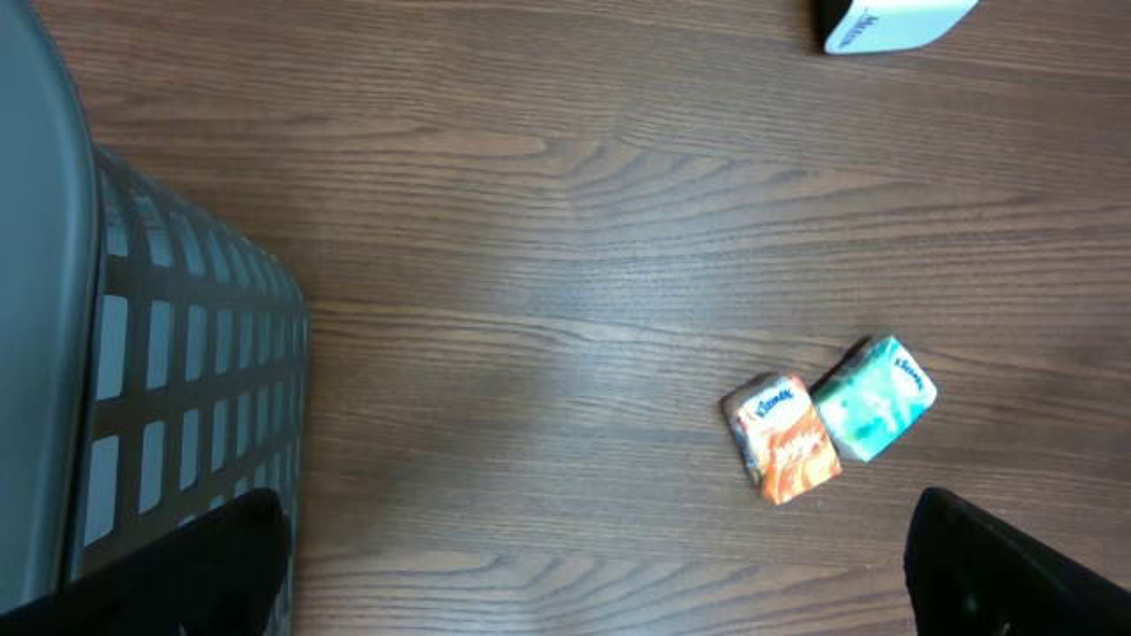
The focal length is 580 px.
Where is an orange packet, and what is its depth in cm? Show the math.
Pixel: (783, 440)
Endpoints: (752, 382), (806, 489)
Size in the image = sqrt((806 - 752)**2 + (489 - 382)**2) = 120 px
True size ~ 7.8 cm
Distance from the camera = focal length * true size / size in the image = 580 * 7.8 / 120 = 37.7 cm
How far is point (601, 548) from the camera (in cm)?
39.6
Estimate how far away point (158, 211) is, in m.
0.178
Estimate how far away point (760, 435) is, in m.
0.376
